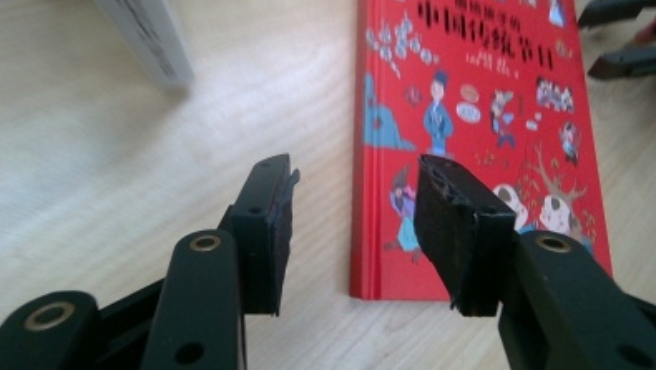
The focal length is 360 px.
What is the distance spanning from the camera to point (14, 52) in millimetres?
129

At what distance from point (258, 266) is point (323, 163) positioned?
0.100m

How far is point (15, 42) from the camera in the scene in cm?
13.0

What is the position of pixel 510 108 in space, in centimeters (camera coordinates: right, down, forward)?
(10.9, -4.6, 21.7)

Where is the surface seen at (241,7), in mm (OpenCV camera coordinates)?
(-42, -85, 170)

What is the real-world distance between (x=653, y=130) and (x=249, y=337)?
1.150 ft

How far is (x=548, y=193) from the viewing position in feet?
0.709

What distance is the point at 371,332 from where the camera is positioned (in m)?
0.165

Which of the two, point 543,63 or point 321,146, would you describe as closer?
point 321,146

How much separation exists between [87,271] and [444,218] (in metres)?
0.123

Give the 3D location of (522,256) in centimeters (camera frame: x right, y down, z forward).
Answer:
(3.8, 1.4, 7.1)

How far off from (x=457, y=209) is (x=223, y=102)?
0.115 metres

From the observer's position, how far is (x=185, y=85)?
0.152m

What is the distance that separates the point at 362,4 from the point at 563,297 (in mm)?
181

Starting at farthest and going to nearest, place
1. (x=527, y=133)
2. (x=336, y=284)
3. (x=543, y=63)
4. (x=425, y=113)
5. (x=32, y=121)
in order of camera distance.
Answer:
(x=543, y=63) > (x=527, y=133) > (x=425, y=113) > (x=336, y=284) > (x=32, y=121)

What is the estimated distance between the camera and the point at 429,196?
3.82 inches

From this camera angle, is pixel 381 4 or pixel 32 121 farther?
pixel 381 4

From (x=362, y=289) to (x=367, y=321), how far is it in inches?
0.77

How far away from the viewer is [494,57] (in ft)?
0.722

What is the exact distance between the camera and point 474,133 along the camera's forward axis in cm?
20.1

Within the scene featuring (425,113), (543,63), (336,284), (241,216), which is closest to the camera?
(241,216)

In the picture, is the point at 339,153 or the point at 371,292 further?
the point at 339,153

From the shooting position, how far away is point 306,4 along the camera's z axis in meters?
0.186
